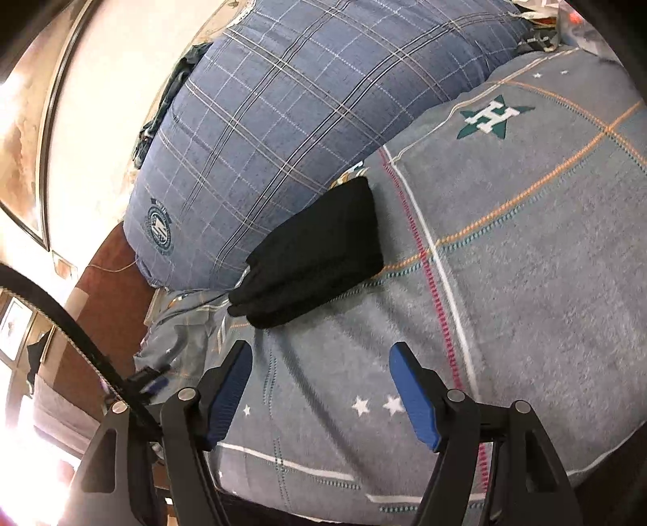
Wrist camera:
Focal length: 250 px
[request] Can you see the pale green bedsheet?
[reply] nope
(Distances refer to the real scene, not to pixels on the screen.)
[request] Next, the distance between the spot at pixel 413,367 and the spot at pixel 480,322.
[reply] 8.9 cm
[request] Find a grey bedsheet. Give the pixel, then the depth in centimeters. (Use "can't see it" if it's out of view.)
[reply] 526,283, 12.6 cm
